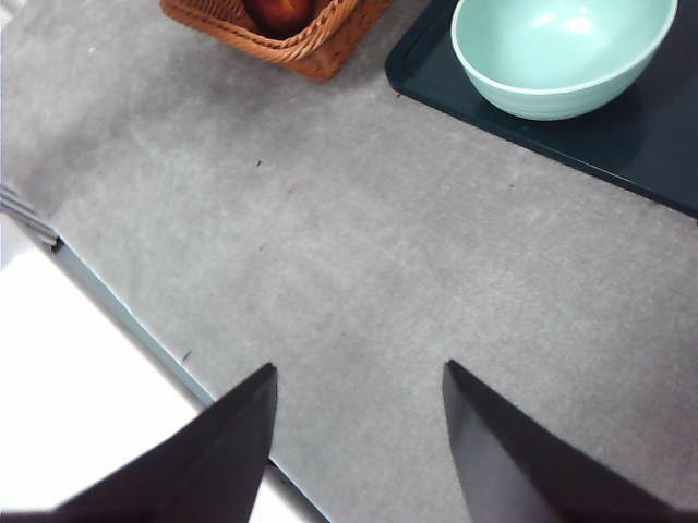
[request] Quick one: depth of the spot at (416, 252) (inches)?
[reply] 12.6
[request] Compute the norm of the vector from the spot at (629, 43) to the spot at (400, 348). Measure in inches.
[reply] 9.3
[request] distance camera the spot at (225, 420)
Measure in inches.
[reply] 3.6
